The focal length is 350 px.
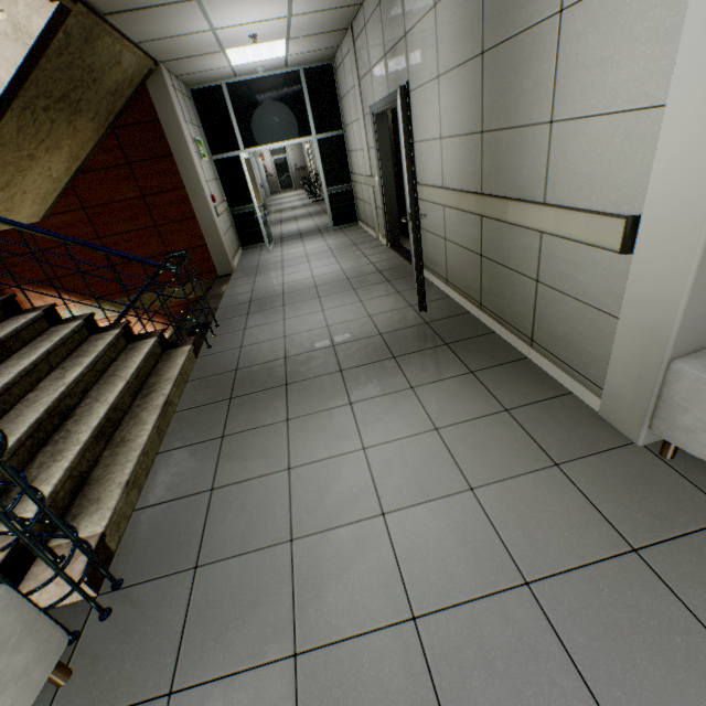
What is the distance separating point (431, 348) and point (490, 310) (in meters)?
0.68

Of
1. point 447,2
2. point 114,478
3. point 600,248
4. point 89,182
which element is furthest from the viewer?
point 89,182

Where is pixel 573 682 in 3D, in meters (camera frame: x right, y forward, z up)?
(0.76, 1.22, -1.13)

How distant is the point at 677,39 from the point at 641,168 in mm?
448

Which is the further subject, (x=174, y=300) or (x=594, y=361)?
(x=174, y=300)

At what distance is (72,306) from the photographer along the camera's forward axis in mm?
6730

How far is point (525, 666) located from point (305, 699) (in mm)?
812

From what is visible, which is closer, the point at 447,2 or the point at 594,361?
the point at 594,361

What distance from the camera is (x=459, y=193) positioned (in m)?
3.26

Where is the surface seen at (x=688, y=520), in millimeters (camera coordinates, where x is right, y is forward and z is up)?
(1519, 1597, -756)

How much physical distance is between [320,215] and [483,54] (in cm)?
933

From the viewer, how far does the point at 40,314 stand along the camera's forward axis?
3354 mm

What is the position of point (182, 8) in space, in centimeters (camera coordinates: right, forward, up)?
(-184, 381, 372)

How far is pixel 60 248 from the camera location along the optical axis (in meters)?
6.25

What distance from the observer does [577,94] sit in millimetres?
1844

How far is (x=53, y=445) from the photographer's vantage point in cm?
236

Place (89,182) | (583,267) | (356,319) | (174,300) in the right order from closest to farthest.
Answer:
(583,267) < (356,319) < (89,182) < (174,300)

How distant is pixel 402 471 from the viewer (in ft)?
6.91

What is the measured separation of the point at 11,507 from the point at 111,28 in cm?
501

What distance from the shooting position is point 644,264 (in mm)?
1675

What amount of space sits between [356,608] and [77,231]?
7.44 m

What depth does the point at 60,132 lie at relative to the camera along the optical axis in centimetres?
448

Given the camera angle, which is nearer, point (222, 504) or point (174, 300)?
point (222, 504)
